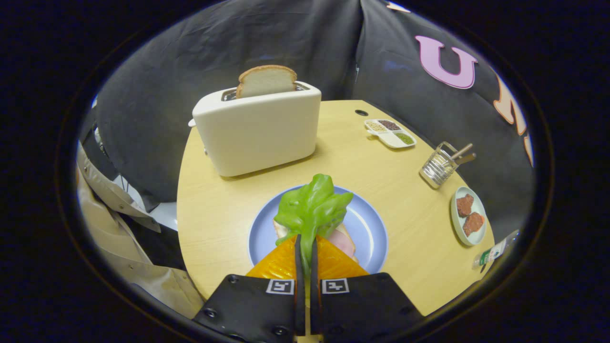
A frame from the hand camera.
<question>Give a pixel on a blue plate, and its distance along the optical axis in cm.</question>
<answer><369, 233>, 22.3 cm</answer>
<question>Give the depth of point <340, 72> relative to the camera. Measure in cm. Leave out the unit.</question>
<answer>62.3</answer>
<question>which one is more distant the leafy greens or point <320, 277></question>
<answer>leafy greens</answer>
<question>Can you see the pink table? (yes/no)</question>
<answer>No</answer>
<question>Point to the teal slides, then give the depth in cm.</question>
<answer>No teal slides in view</answer>
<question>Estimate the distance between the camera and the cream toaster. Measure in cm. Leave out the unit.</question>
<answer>23.0</answer>
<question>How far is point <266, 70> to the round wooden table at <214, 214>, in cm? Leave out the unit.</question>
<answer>28.7</answer>
